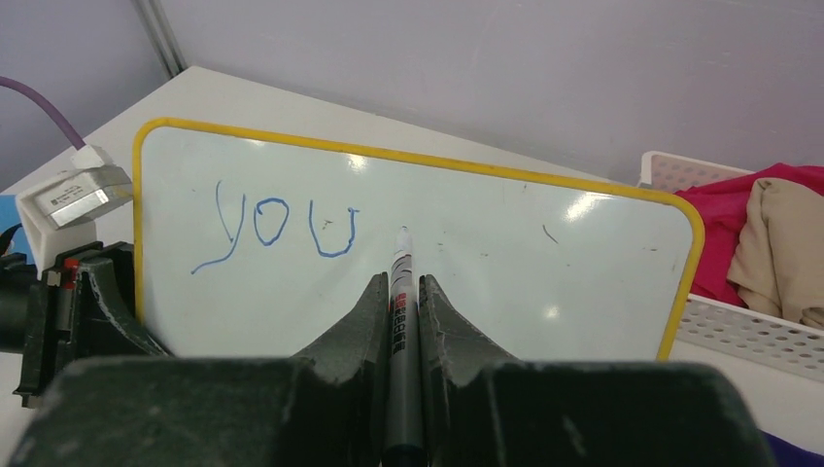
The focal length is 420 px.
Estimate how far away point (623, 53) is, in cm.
49.0
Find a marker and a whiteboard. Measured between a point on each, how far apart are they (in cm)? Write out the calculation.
Marker: at (410, 420), depth ≈ 8.3 cm
Whiteboard: at (559, 255), depth ≈ 24.7 cm
Difference across the image ≈ 9.1 cm
Depth difference = 24.7 - 8.3 = 16.4 cm
Straight-line distance = √(difference across the image² + depth difference²) = √(9.1² + 16.4²) = 18.8 cm
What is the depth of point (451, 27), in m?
0.548
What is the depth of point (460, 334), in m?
0.091
